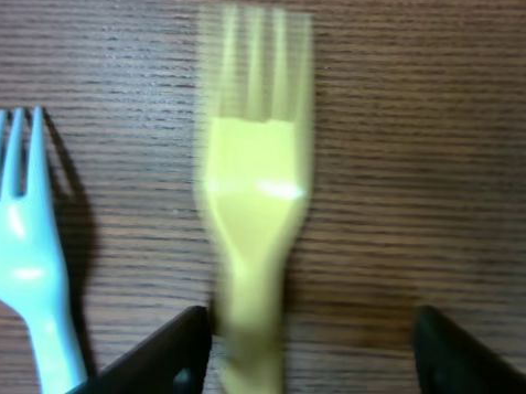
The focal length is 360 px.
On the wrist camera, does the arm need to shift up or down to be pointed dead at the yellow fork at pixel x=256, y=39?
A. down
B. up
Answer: B
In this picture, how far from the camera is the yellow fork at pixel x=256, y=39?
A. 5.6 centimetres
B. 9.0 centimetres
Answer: B
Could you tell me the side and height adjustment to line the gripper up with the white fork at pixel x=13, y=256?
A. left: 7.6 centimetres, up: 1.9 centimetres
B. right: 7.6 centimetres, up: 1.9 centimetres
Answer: A
